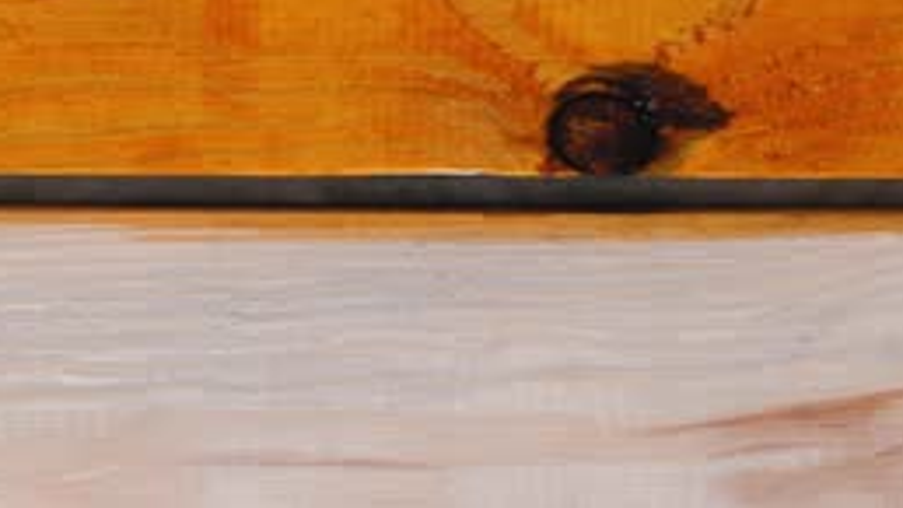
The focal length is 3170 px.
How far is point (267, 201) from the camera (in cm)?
62.5
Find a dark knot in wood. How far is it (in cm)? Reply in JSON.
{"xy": [624, 117], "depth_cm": 60.8}
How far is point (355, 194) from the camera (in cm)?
62.8
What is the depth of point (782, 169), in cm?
60.9
